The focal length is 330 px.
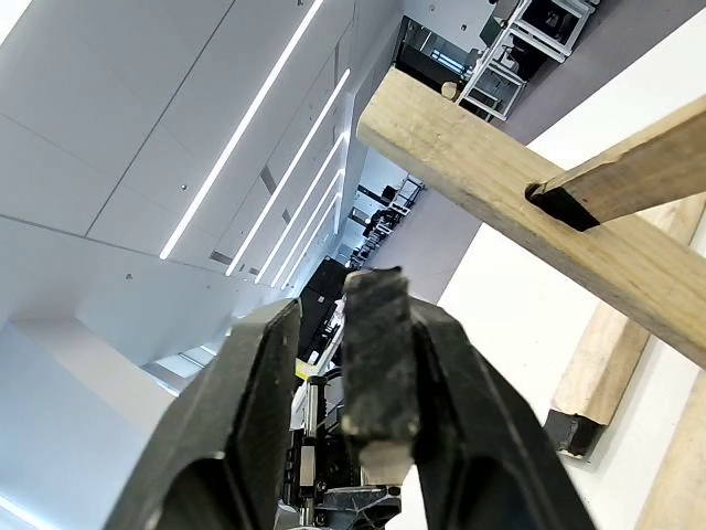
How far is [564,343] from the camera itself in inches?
12.05

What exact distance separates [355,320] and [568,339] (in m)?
0.31

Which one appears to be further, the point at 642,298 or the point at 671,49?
the point at 671,49

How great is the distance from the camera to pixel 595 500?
0.21 meters

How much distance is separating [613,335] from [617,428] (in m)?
0.06

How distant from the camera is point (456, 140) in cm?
16.0

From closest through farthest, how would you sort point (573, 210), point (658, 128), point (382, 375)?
point (382, 375), point (658, 128), point (573, 210)

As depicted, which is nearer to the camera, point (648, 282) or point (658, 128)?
point (658, 128)

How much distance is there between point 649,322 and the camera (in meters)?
0.15

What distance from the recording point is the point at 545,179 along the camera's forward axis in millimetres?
156

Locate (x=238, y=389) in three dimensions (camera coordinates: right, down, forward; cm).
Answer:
(-2.0, 1.9, 6.2)

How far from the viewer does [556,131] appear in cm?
58.3

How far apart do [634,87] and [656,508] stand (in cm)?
48.4

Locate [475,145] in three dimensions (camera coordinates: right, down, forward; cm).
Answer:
(6.1, -6.7, 16.0)

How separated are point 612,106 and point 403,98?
0.45 m

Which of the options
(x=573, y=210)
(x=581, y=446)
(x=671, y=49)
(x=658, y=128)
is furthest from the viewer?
(x=671, y=49)

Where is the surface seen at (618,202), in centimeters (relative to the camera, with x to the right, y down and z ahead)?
(10.3, -3.2, 12.7)

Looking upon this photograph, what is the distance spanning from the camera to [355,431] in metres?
0.06

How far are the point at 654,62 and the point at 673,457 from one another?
0.48 metres

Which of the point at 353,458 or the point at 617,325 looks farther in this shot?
the point at 617,325

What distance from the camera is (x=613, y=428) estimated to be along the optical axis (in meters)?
0.22

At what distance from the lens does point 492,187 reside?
0.514ft

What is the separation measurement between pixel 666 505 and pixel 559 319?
0.20m
